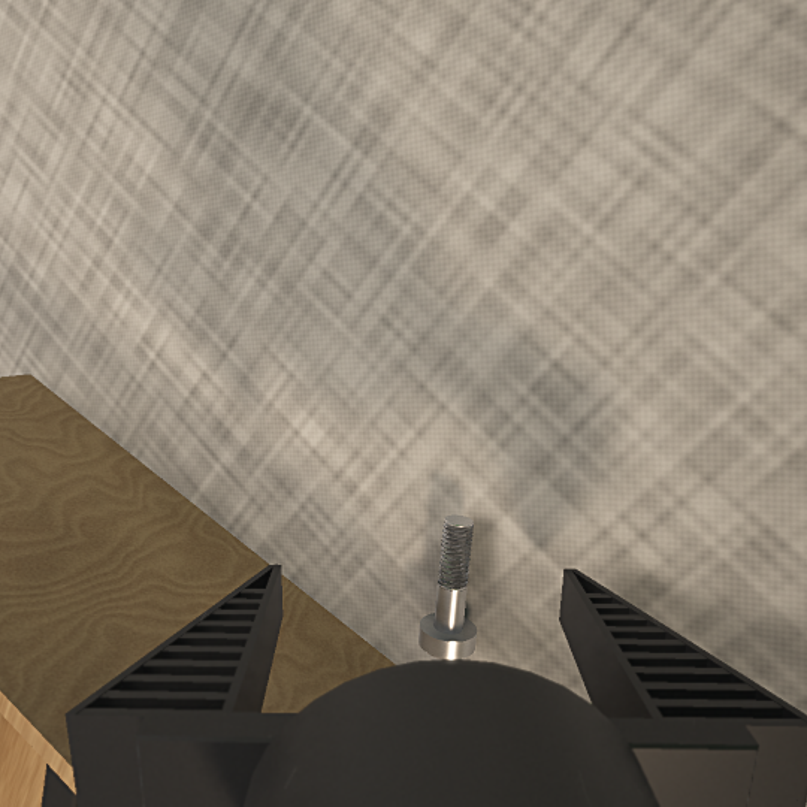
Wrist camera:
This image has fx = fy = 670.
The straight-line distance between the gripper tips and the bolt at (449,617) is 0.02 meters.
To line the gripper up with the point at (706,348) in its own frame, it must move 0.06 meters up.
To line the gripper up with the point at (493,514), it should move 0.02 meters right and 0.01 meters up.
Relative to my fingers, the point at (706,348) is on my right.
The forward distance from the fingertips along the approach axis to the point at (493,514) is 0.02 meters.
